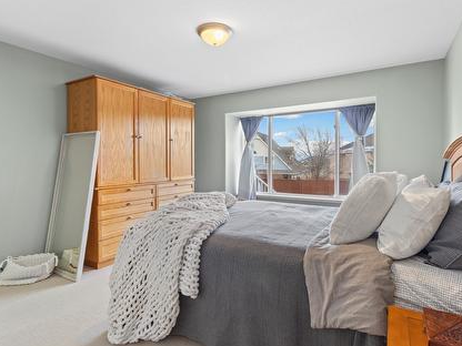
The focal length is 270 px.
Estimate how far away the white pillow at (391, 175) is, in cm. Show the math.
Edge pixels: (376, 172), (398, 193)
True size ≈ 22.3 cm
Apparent size = √((398 − 376)² + (193 − 172)²) = 30 px
Depth = focal length × true size ÷ apparent size = 270 × 22.3 ÷ 30 = 200.7 cm
